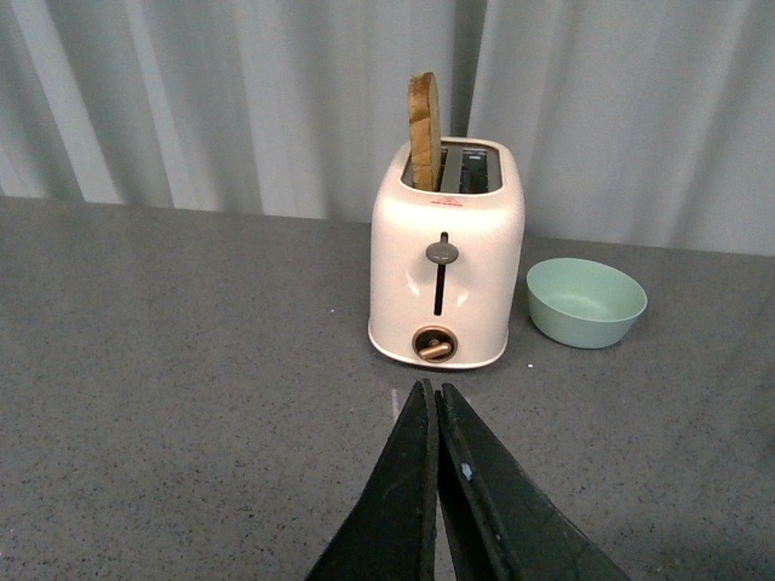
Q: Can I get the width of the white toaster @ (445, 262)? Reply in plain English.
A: roughly 0.120 meters
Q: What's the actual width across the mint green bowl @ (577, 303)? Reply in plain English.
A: Best guess: 0.114 meters.
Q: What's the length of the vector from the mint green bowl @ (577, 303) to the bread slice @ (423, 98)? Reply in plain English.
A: Straight line: 0.290 meters.
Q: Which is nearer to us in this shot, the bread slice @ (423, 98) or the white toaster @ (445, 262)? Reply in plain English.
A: The white toaster is nearer the lens.
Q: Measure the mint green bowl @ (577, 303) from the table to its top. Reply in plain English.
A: I'd say 0.047 meters.
